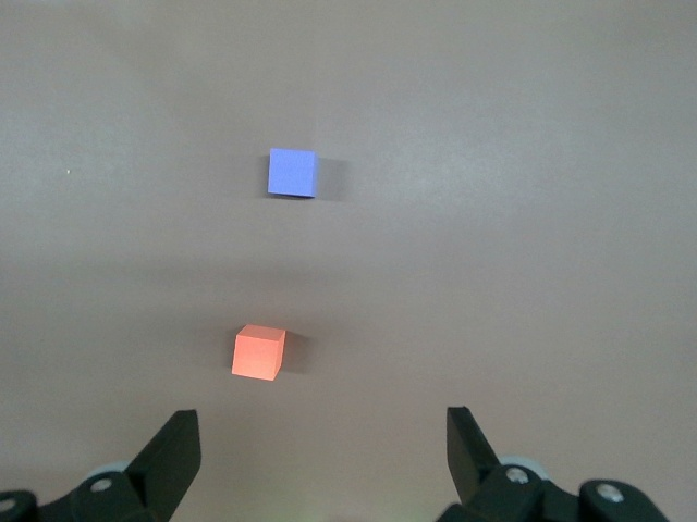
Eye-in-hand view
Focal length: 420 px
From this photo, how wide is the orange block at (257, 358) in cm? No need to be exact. Around 7 cm, I'd say.
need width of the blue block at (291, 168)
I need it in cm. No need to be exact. Maybe 6 cm.
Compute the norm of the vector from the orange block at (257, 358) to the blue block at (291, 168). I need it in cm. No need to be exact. 28 cm or so.
